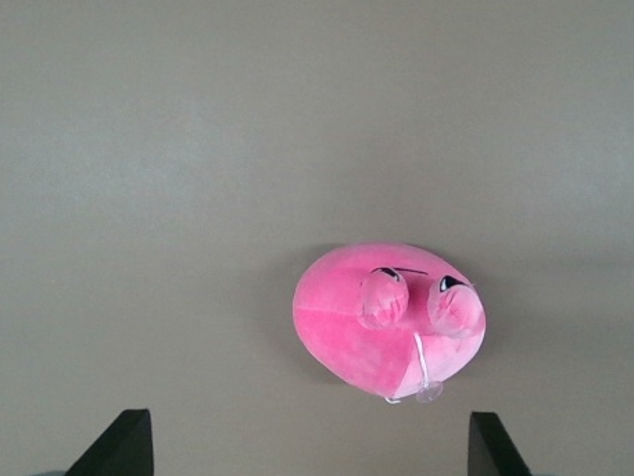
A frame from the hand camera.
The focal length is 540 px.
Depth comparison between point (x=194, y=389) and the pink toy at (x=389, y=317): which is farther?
point (x=194, y=389)
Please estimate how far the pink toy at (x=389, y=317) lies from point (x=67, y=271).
around 38.6 cm
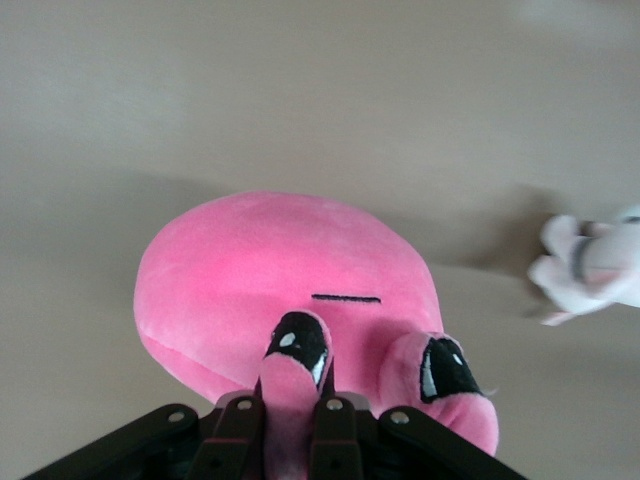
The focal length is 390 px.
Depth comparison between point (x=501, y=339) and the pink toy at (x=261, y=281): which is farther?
point (x=501, y=339)
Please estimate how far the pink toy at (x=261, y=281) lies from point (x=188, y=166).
around 28.4 cm
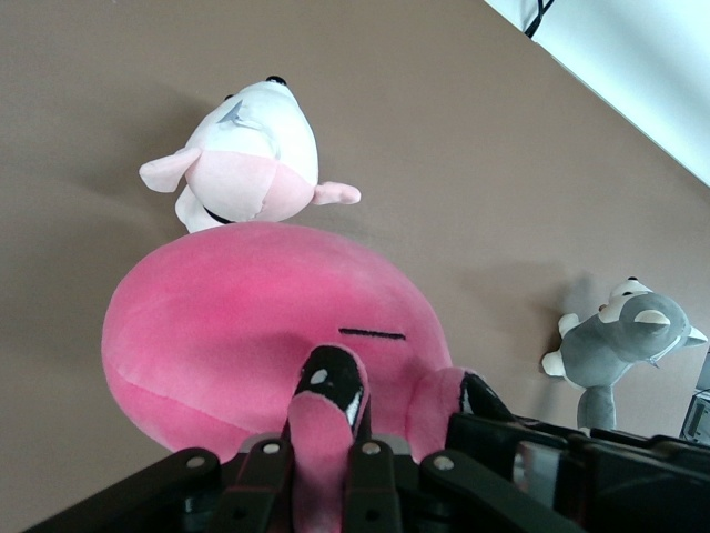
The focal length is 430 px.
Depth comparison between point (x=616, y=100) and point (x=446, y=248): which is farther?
point (x=616, y=100)
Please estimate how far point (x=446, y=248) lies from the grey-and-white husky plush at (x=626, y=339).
around 28.2 cm
